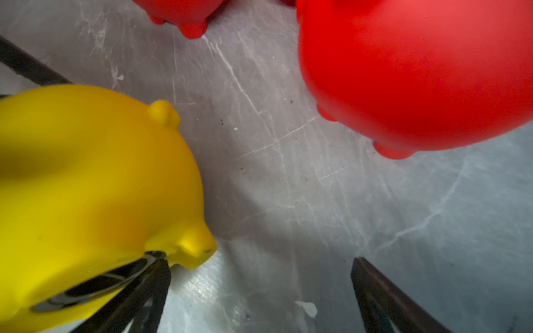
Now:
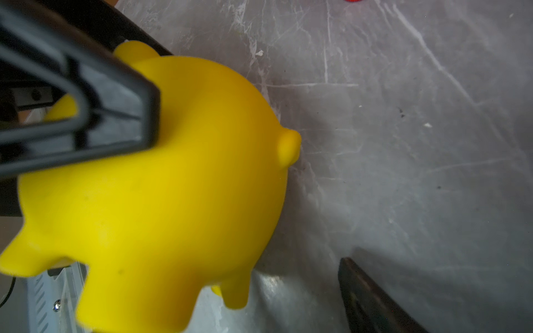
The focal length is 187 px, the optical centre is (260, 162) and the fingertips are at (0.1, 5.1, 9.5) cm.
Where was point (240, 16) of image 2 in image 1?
[101, 42]
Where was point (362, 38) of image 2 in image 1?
[198, 68]
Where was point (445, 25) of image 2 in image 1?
[243, 61]
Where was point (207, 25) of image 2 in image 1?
[66, 48]
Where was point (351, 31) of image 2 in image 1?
[190, 62]
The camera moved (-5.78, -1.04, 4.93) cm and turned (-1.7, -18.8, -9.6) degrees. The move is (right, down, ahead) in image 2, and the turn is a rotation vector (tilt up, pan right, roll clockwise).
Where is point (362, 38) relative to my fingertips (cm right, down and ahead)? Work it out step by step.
Same point in image 1: (198, 68)
Lens distortion: small
With the camera's turn undone = (198, 68) rotated by (1.7, 18.8, 9.6) degrees = (277, 61)
Parallax in x = 277 − 362 = -85 px
Pixels from centre = 277 − 260 = 17 px
Depth = (focal length × move right − pixels from centre × move ahead) / parallax = (187 × (-5.78) − 17 × 4.93) / (-85) = (-1080.86 − 83.81) / (-85) = -1164.67 / (-85) = 13.7 cm
Right of the camera ≈ 7.6 cm
Down from the camera ≈ -8.5 cm
Offset = (right, down, depth) − fingertips = (7.6, -8.5, 13.7) − (0.1, 5.1, 9.5) = (7.5, -13.6, 4.2) cm
Would closing now pinch that exact spot? no
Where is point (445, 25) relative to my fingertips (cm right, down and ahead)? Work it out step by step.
Same point in image 1: (243, 61)
Lens distortion: small
With the camera's turn undone = (243, 61) rotated by (1.7, 18.8, 9.6) degrees = (324, 53)
Parallax in x = 324 − 445 = -121 px
Pixels from centre = 324 − 260 = 64 px
Depth = (focal length × move right − pixels from centre × move ahead) / parallax = (187 × (-5.78) − 64 × 4.93) / (-121) = (-1080.86 − 315.52) / (-121) = -1396.38 / (-121) = 11.5 cm
Right of the camera ≈ 11.4 cm
Down from the camera ≈ -7.9 cm
Offset = (right, down, depth) − fingertips = (11.4, -7.9, 11.5) − (0.1, 5.1, 9.5) = (11.3, -13.0, 2.0) cm
Would closing now pinch that exact spot? no
